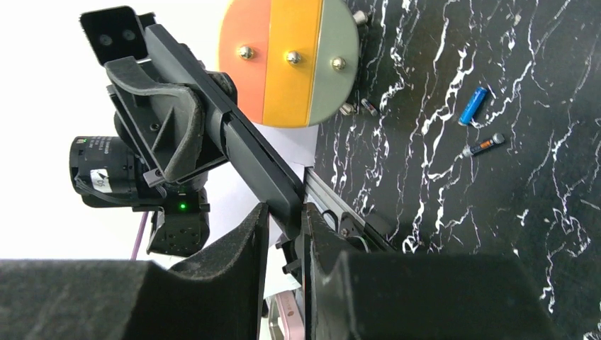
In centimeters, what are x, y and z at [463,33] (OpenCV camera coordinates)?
(18.2, -15.7, 34.2)

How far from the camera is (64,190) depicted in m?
0.63

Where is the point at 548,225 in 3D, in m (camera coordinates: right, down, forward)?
(0.213, 0.045, 0.262)

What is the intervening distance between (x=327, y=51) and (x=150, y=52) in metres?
0.35

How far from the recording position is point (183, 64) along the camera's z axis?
0.558 ft

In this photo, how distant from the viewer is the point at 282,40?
46.8 cm

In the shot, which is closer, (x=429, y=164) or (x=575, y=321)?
(x=575, y=321)

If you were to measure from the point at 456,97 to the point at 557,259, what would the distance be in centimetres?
19.1

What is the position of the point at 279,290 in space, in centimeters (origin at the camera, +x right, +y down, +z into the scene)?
(-3.3, 18.2, 47.8)

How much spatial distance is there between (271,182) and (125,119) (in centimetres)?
15.7

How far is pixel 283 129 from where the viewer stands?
741mm

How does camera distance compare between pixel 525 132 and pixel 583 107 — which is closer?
pixel 583 107

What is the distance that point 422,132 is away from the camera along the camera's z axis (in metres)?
0.40

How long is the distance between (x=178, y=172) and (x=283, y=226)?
0.326ft

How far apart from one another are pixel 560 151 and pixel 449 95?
0.14 meters

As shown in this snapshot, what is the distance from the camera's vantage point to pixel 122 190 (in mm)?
290

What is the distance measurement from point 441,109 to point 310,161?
44.4 cm

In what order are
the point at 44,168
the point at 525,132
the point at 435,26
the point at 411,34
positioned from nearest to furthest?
the point at 525,132, the point at 435,26, the point at 411,34, the point at 44,168

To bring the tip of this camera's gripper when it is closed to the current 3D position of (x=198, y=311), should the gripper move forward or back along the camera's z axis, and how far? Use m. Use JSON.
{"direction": "back", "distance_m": 0.101}

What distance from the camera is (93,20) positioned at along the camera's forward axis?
0.23m

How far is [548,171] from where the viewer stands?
26.1 centimetres

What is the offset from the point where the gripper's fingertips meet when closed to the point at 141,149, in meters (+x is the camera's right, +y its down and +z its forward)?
(-0.114, -0.036, 0.084)

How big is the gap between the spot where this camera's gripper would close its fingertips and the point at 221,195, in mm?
624

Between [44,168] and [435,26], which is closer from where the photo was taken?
[435,26]

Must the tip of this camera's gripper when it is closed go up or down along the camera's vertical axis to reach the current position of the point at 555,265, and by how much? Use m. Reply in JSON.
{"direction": "down", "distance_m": 0.060}

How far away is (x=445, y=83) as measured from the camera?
368mm

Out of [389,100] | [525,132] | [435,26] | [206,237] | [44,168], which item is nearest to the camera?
[525,132]
